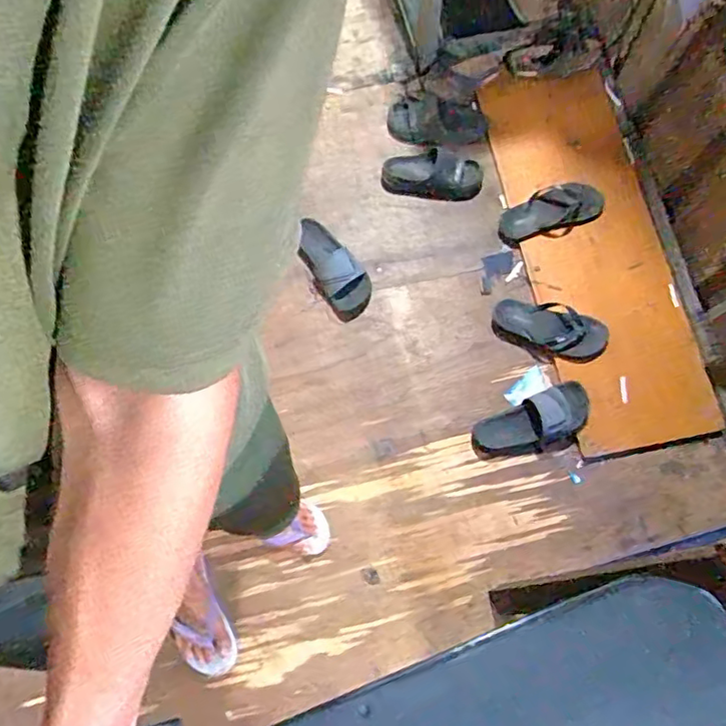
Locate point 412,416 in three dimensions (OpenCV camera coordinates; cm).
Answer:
(11.7, 12.5, 139.0)

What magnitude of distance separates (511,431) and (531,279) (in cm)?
40.4

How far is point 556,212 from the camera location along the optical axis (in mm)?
1554

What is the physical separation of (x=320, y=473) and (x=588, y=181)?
1018mm

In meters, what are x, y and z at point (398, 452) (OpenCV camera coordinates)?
(0.083, 0.206, 1.373)

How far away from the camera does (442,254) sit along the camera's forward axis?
154.2 cm

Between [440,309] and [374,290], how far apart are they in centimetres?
18.4

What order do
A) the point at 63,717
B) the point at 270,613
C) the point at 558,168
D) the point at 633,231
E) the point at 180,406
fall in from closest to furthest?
the point at 180,406 < the point at 63,717 < the point at 270,613 < the point at 633,231 < the point at 558,168

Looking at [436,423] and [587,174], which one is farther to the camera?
[587,174]

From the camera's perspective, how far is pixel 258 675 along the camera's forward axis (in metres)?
1.27

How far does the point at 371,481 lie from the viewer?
1.37m

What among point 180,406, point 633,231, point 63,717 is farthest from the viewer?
point 633,231

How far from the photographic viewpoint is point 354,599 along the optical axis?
4.212ft

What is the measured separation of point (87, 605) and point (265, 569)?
1.11 meters

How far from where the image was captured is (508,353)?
1450 mm

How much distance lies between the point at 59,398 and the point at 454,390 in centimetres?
117.9

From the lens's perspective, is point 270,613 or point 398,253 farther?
point 398,253

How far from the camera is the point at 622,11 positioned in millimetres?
1626

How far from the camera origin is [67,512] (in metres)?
0.28

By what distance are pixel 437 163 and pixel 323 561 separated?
1.10 m

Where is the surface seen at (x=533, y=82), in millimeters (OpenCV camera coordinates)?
(497, -814, 1714)

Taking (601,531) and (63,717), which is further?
(601,531)

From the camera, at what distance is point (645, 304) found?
1425mm
